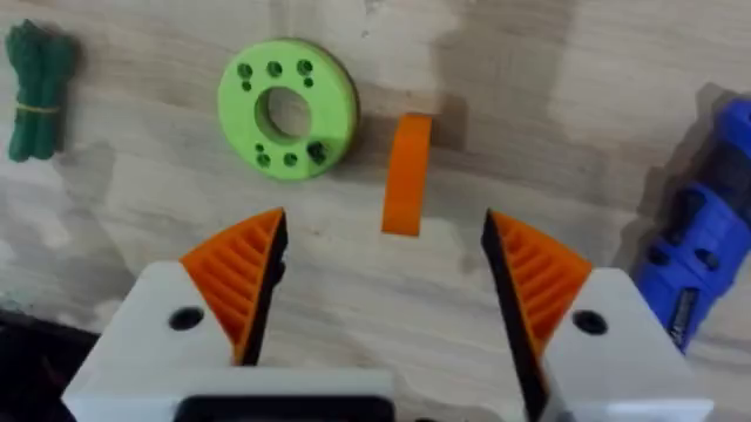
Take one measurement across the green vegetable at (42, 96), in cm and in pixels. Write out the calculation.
True span ~ 9.1 cm
Edges: (40, 25), (45, 158)
Span in pixels = sqrt((45 - 40)**2 + (158 - 25)**2) = 133 px
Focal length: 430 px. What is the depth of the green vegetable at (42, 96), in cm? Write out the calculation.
Distance = focal length * true span / span in pixels = 430 * 9.1 / 133 = 29.4 cm
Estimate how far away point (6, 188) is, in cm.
35.2
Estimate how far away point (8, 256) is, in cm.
38.7
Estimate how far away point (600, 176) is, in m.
0.28
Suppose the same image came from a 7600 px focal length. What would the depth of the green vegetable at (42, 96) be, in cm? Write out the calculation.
Distance = focal length * true span / span in pixels = 7600 * 9.1 / 133 = 520.0 cm
